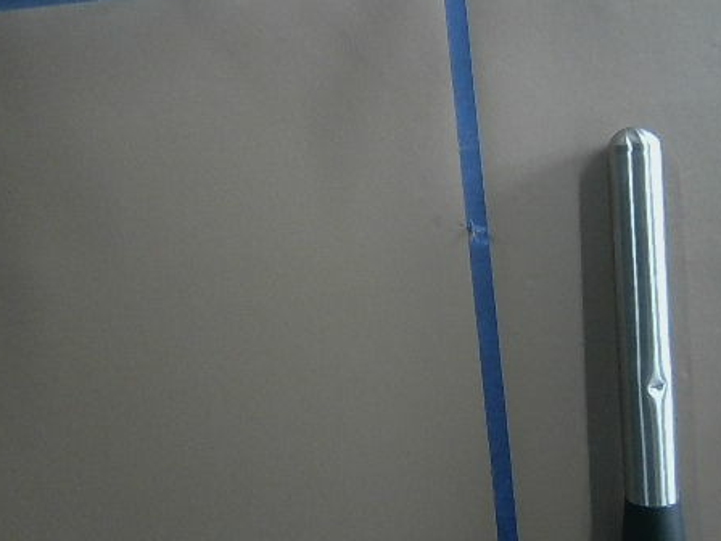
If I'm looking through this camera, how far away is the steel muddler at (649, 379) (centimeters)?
Roughly 33.6 cm.

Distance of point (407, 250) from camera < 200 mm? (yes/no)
No.

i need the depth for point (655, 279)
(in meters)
0.334 m or so.

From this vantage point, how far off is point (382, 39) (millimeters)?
The camera is 352 mm from point (382, 39).

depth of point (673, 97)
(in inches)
Estimated at 13.4 in.

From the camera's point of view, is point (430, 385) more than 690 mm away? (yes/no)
No.

